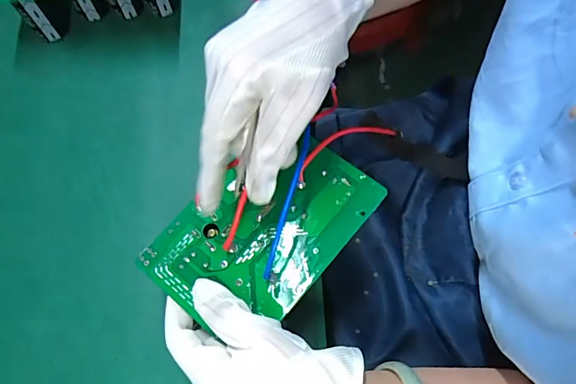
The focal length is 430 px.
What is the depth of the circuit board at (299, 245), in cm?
31.6
